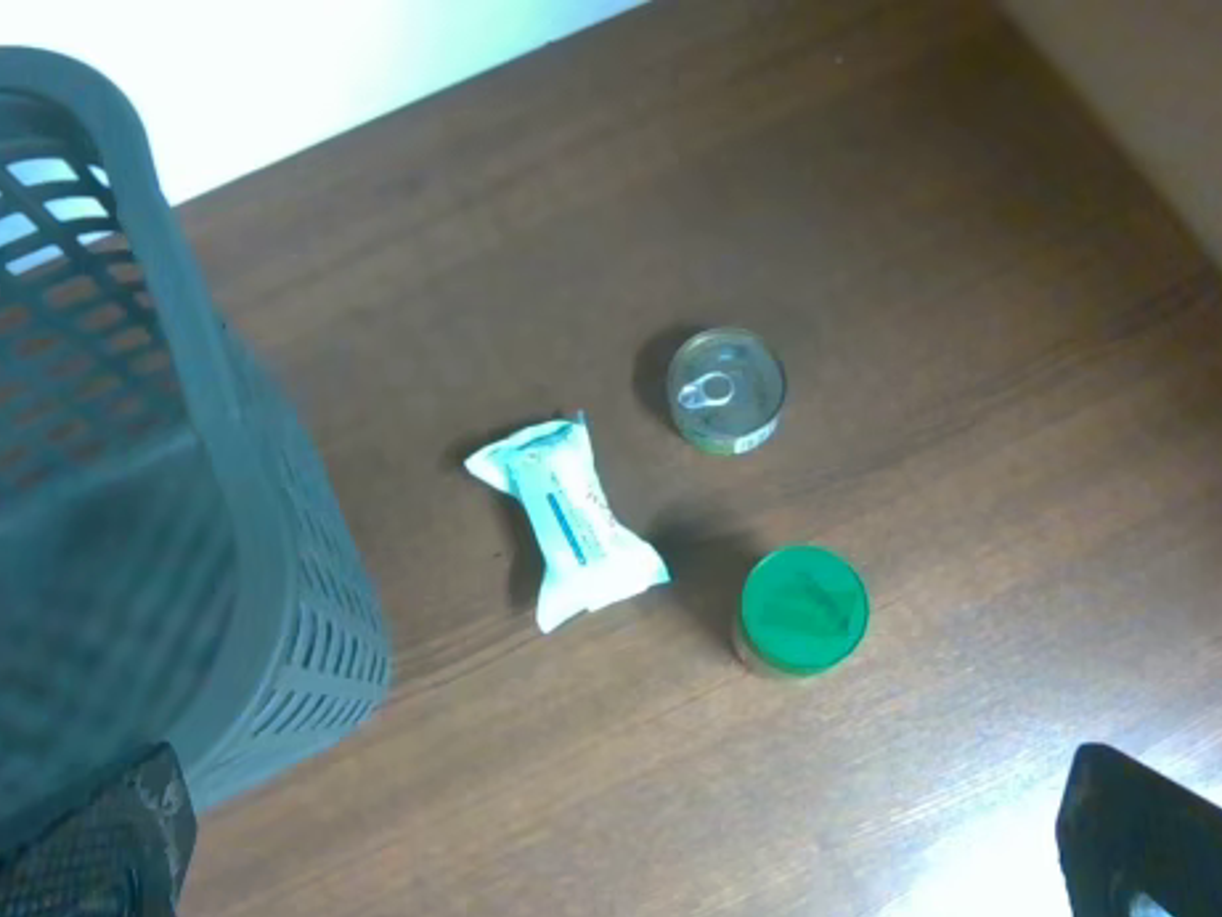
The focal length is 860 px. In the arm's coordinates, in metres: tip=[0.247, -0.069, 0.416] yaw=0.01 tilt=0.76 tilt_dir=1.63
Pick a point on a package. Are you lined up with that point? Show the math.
Package: at (534, 465)
Spot straight below the gripper: (665, 774)
Offset right in the picture ≈ -0.078 m
Offset up in the picture ≈ 0.178 m
Picture right, in the arm's axes = (cos(yaw), sin(yaw)) = (cos(0.01), sin(0.01)) = (1.000, 0.010)
Picture up, in the arm's axes = (-sin(yaw), cos(yaw)) = (-0.010, 1.000)
Move = offset right · picture right + offset up · picture up = -0.078 · (1.000, 0.010) + 0.178 · (-0.010, 1.000) = (-0.080, 0.177) m
New position = tip + move = (0.247, -0.069) + (-0.080, 0.177) = (0.167, 0.108) m
Distance to move = √((-0.080)² + 0.177²) = 0.194 m
Lined up (within 0.02 m)? 0.194 ≥ 0.02, so no
